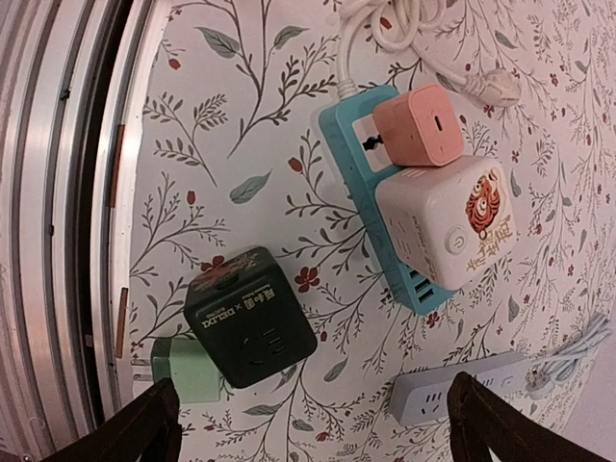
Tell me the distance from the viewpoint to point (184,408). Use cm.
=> 21.5
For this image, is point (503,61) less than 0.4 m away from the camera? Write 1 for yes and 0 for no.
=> 1
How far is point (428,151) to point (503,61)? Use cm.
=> 19.9
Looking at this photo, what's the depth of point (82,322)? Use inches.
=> 7.8
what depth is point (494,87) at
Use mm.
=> 216
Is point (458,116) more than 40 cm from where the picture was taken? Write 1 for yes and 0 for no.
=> 0
